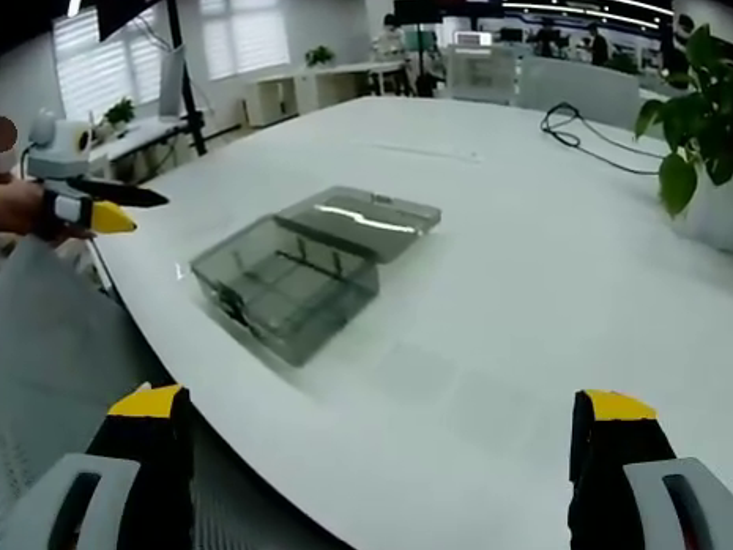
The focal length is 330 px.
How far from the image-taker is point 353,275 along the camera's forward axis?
0.275 meters

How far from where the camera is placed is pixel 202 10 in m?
3.376

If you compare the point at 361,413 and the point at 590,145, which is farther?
the point at 590,145

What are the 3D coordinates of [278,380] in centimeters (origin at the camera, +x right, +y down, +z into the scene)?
(-7.1, 8.6, 25.3)

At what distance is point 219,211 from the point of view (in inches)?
20.36

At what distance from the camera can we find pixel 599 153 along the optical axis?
589 mm

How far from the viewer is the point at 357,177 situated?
22.04 inches

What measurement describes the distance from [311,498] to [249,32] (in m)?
5.849

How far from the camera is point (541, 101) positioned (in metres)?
0.962

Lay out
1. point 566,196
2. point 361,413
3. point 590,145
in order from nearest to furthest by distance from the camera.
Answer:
point 361,413
point 566,196
point 590,145

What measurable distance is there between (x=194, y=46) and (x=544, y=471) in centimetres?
556.8

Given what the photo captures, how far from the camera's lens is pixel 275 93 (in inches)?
172.90

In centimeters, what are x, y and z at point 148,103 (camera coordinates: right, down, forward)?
(-318.5, -236.4, 356.8)

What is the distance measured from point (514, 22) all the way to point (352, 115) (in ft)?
19.069

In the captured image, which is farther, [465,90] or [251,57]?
[251,57]

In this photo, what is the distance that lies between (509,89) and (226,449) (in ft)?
7.576

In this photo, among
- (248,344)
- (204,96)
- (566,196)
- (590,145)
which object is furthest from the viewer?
(204,96)

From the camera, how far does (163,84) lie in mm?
868

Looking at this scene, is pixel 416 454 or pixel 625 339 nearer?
pixel 416 454

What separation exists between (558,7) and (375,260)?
676.0cm

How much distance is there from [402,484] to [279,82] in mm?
5265

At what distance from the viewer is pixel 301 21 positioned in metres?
4.515

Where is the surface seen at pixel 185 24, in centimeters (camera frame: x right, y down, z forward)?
(-277.3, -359.5, 333.0)
